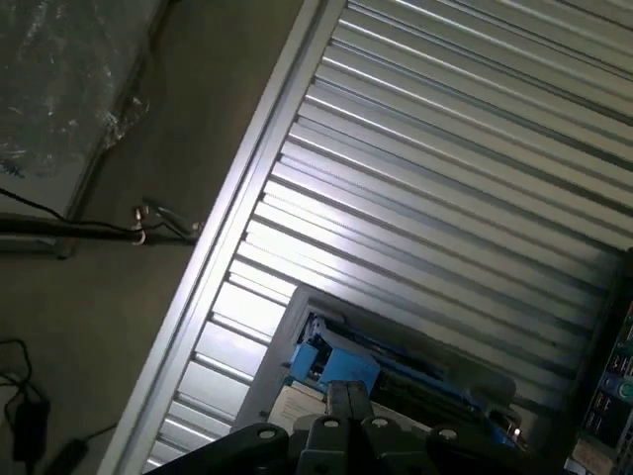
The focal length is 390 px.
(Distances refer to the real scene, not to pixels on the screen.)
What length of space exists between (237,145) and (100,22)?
0.471 m

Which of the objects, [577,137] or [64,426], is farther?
[64,426]

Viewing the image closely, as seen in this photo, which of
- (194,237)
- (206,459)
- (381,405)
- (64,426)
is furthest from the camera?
(64,426)

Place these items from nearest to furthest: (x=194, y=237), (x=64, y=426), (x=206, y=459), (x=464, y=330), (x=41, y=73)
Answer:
1. (x=206, y=459)
2. (x=464, y=330)
3. (x=194, y=237)
4. (x=41, y=73)
5. (x=64, y=426)

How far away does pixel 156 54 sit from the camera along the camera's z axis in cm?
121.2

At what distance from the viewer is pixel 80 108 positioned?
1037 millimetres

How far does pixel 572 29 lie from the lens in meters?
0.361

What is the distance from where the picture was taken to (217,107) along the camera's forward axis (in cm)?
119.0

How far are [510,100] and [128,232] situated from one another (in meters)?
0.452

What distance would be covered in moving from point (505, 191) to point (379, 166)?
0.118 meters

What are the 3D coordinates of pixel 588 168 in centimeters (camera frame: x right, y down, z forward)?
(25.0, -6.7, 35.3)

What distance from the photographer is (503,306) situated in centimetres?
34.9

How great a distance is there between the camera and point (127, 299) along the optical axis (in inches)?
46.27

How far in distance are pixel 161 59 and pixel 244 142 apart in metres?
1.059

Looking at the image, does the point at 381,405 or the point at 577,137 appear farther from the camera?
the point at 577,137

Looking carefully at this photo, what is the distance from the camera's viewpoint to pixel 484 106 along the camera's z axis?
0.359m

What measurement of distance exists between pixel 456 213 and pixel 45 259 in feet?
4.197

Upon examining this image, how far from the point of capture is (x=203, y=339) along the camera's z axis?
0.353 metres

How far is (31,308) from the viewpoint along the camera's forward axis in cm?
118.5

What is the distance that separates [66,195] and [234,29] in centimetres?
71.0

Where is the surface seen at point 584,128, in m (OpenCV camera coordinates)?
(0.248, -0.105, 0.355)

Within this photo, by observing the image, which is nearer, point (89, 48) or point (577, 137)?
point (577, 137)

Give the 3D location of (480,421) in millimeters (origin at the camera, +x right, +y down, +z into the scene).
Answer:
(86, 93, 202)
